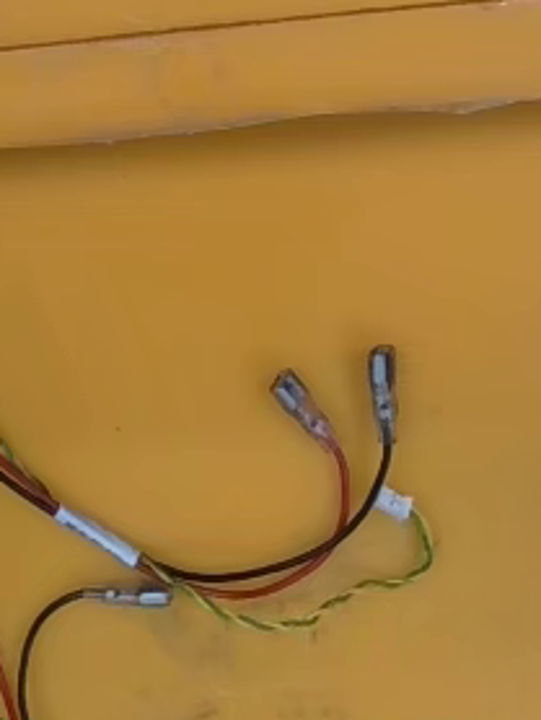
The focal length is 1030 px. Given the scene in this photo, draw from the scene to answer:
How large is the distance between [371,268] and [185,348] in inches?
1.83

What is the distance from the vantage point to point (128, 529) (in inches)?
10.03

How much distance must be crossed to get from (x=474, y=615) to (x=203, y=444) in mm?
80

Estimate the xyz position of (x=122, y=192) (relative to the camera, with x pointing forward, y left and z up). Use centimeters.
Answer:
(22.7, 3.3, 3.8)

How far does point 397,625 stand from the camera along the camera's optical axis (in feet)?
0.88

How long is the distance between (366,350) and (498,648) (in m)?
0.09

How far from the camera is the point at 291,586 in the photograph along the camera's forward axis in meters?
0.26

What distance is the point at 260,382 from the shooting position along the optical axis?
0.799ft

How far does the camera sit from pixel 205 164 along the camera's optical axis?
226 mm

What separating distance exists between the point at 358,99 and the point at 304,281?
78mm

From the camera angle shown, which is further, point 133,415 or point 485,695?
point 485,695

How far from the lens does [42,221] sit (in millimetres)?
228

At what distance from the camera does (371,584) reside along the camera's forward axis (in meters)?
0.26

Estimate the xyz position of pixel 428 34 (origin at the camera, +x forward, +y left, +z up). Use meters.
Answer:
(0.158, -0.024, 0.050)

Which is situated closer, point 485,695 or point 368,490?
point 368,490

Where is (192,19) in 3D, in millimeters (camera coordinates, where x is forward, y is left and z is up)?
(155, 12, 53)

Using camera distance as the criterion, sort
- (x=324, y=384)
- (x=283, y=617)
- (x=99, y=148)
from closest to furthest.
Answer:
(x=99, y=148) → (x=324, y=384) → (x=283, y=617)

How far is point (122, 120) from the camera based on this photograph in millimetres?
160

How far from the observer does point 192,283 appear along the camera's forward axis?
235mm

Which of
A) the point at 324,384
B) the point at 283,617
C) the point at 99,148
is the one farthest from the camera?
the point at 283,617

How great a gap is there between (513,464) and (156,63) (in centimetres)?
14.1

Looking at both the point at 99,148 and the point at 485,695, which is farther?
the point at 485,695

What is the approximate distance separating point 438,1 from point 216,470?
13.0 cm
